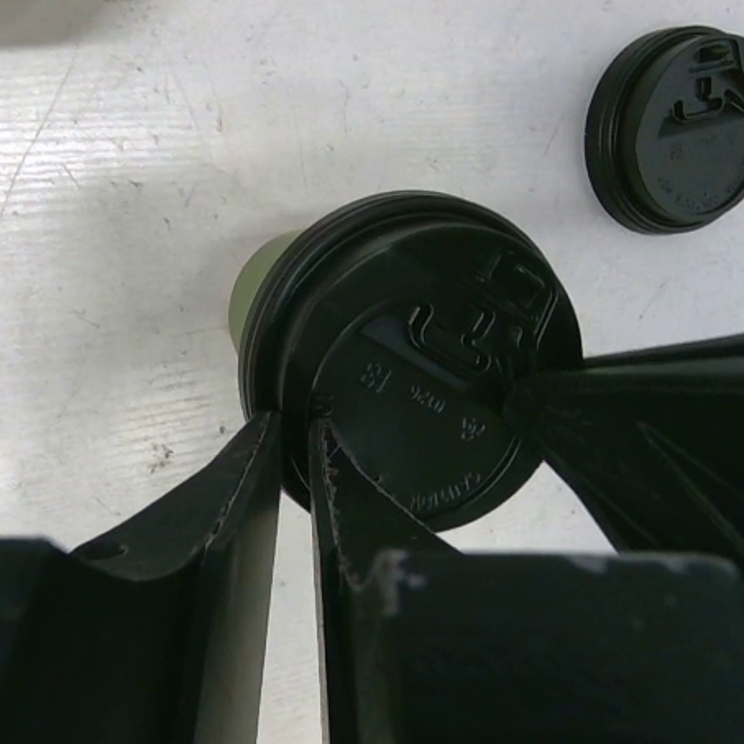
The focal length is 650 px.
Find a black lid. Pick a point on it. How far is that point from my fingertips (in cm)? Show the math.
Where the fingertips would meet: pixel (293, 431), depth ≈ 14.9 cm
Black lid: pixel (682, 112), depth ≈ 27.4 cm
Forward = object depth − fingertip depth = 27.4 − 14.9 = 12.5 cm
Right of the fingertips ≈ 16.3 cm
Down from the fingertips ≈ -12.2 cm
Distance = √(forward² + right² + down²) = √(12.5² + 16.3² + (-12.2)²) = 23.9 cm
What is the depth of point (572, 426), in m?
0.143
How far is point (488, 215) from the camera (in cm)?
15.4
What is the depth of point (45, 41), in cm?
21.5
